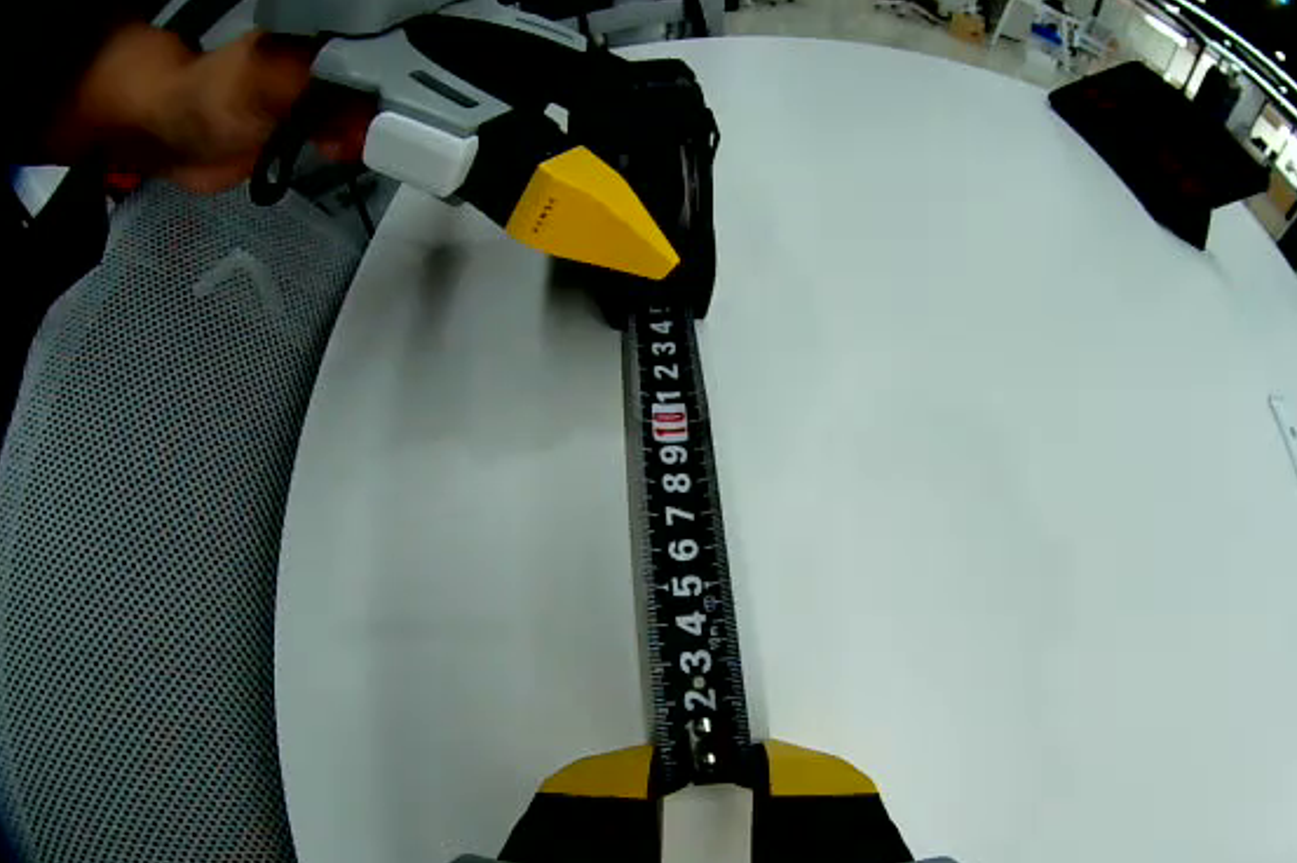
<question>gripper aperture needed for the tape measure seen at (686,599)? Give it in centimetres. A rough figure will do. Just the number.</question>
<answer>2</answer>
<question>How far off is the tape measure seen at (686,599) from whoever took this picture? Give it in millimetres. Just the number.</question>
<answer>119</answer>
